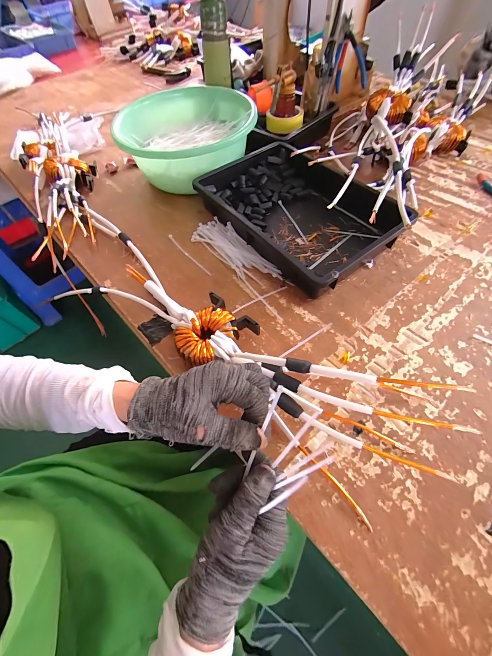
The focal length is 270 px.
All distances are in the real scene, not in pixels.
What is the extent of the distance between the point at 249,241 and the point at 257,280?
77 mm

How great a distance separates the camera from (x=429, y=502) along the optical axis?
29.8 centimetres

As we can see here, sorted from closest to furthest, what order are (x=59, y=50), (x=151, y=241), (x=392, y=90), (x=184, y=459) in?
(x=184, y=459)
(x=151, y=241)
(x=392, y=90)
(x=59, y=50)

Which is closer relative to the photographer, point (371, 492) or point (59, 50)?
point (371, 492)

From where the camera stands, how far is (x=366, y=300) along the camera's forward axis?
45.0 cm

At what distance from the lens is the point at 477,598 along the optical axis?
25.7 cm

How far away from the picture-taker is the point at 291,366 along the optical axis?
30.8cm

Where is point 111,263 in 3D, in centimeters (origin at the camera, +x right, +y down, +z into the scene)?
(-25.9, -12.5, 52.1)

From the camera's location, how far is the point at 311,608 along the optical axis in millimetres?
773

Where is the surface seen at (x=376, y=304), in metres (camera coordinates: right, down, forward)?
(0.215, -0.038, 0.444)

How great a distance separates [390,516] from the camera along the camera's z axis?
29.2 cm

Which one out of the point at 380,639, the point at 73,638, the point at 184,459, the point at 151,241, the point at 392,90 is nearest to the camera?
the point at 73,638

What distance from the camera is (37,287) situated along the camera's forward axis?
118.4 centimetres

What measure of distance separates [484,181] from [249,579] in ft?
2.710

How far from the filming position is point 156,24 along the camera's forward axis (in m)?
1.096

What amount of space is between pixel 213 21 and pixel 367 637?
1.579 m

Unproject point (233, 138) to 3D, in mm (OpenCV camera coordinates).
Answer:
(-24, -373, 533)

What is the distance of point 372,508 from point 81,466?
1.315 ft

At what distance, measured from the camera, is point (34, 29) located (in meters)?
1.361

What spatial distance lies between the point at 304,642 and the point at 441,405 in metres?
0.862

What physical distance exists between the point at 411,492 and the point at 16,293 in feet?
4.959

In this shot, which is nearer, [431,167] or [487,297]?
[487,297]

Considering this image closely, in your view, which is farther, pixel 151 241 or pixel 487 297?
pixel 151 241
